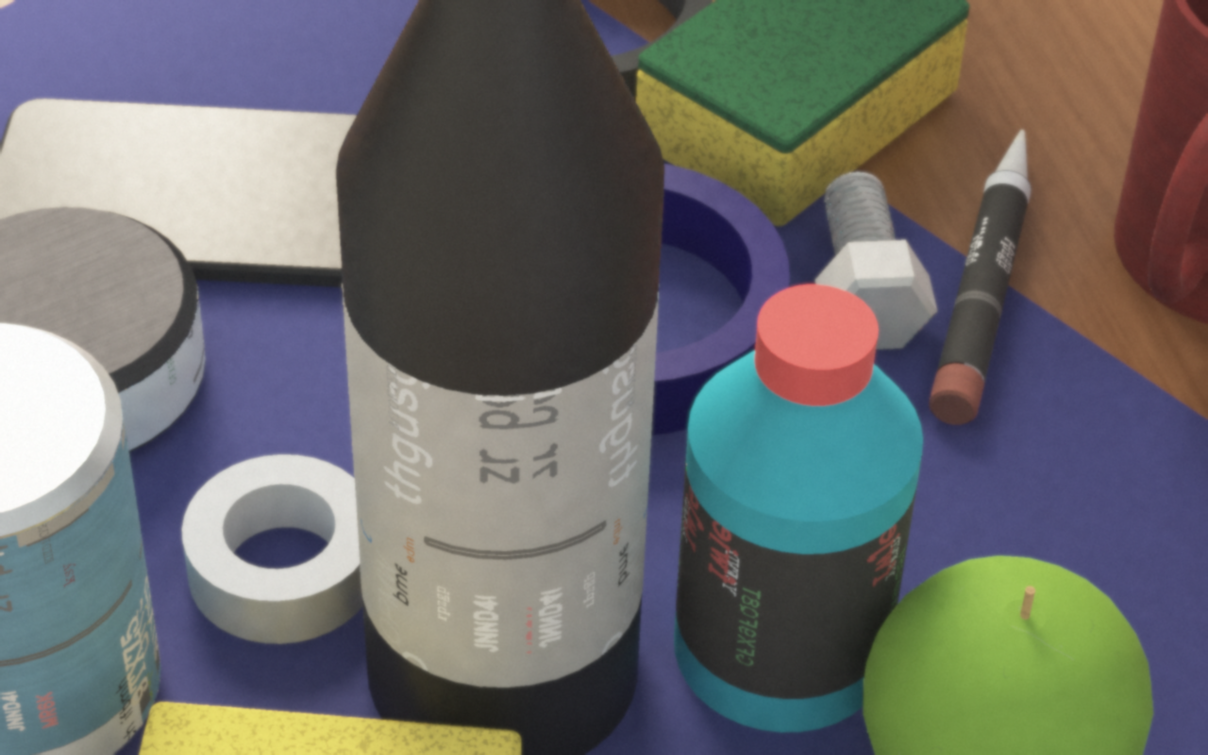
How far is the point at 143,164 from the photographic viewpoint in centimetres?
88.6

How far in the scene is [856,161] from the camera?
90.0 centimetres

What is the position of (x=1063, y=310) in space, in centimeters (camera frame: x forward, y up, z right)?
(86.4, 2.2, 14.7)

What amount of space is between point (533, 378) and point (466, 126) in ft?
0.22

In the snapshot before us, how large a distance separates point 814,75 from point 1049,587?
0.802ft

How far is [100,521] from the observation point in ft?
2.20

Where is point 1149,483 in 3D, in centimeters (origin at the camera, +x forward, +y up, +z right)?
(81.1, -3.2, 16.4)

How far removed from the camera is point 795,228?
0.89 metres

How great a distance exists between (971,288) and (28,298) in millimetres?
290

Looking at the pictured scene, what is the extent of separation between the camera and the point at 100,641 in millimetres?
695

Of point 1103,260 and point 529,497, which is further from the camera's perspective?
point 1103,260

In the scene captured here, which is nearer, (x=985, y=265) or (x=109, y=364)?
(x=109, y=364)

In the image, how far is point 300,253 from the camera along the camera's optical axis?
2.818 feet

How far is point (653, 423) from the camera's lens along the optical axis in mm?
815

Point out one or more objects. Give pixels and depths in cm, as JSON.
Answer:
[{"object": "marker", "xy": [982, 291], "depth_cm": 84.5}]

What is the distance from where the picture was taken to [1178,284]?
0.82 meters

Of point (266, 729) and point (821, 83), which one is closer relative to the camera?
point (266, 729)
